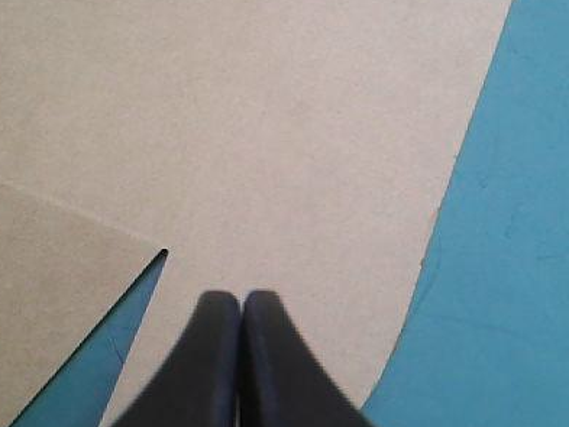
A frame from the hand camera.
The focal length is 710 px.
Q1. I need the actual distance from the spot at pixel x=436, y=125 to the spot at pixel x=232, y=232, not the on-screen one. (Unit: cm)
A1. About 10.3 cm, straight-line.

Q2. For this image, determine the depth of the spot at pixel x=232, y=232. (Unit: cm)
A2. That's 30.2 cm.

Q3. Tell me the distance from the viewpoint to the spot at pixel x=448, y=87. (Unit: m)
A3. I'd estimate 0.326 m.

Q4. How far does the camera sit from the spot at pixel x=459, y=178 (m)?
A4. The camera is 0.317 m from the spot at pixel x=459, y=178.

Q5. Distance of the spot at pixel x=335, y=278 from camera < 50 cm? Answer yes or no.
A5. yes

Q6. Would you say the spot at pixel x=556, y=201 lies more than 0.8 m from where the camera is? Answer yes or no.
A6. no

